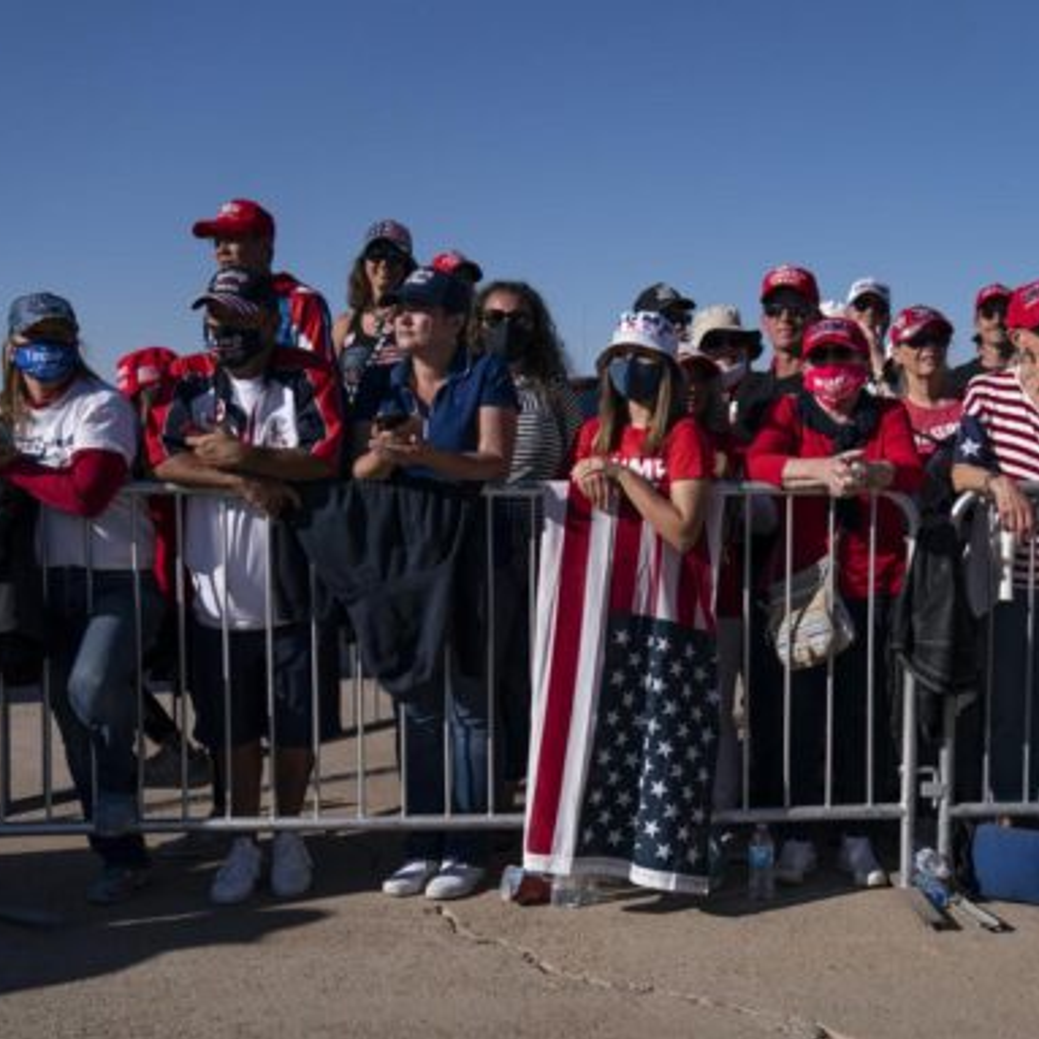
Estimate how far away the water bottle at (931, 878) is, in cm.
533.2
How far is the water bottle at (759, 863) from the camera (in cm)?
530.5
